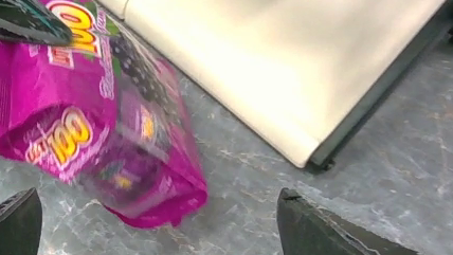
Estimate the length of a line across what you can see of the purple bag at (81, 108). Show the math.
Actual span: about 16.3 cm
Opposite edges: (6, 42), (196, 209)
Span in pixels = sqrt((196 - 6)^2 + (209 - 42)^2) = 253 px
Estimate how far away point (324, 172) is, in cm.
37.9
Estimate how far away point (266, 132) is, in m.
0.38
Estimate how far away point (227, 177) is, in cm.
37.8
